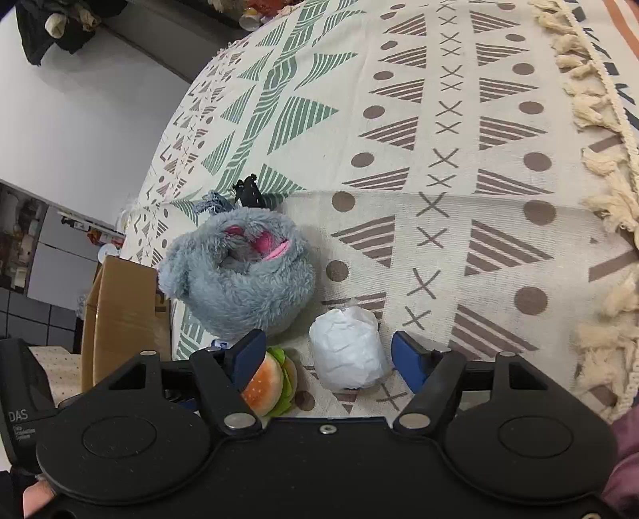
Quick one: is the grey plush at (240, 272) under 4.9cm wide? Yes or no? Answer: no
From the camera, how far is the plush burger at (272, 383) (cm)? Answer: About 17.0cm from the camera.
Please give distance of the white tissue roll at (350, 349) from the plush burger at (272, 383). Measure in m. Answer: About 0.059m.
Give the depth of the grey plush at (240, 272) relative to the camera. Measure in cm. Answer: Approximately 16.6cm.
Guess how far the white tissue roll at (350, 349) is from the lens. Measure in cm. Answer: Depth: 14.8cm.
